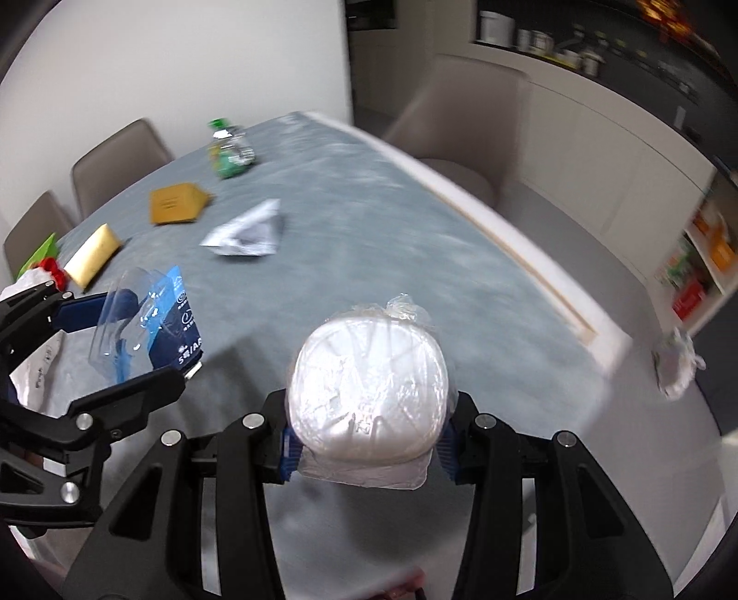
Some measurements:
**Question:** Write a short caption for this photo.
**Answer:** Robot gripper holding a plastic-wrapped white item

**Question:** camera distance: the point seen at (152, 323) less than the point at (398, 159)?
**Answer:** yes

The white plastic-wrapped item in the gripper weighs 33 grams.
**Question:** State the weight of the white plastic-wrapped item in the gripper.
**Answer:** 33 grams

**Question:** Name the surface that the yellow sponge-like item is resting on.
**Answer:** A grey tabletop

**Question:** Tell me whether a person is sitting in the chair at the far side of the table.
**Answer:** No, that chair is empty.

